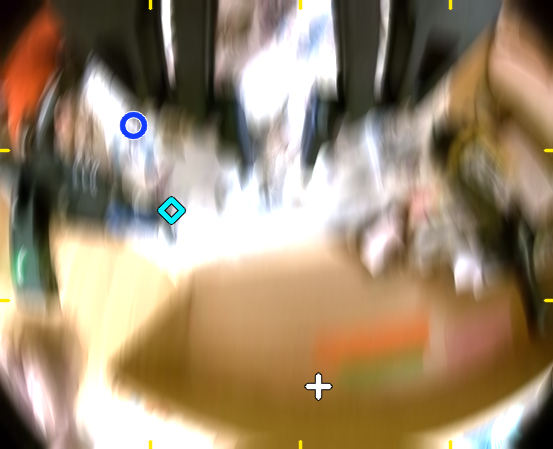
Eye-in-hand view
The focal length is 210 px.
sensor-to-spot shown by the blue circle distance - 220 millimeters
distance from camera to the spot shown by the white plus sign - 279 millimeters
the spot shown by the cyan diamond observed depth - 373 millimeters
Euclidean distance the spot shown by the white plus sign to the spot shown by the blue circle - 495 millimeters
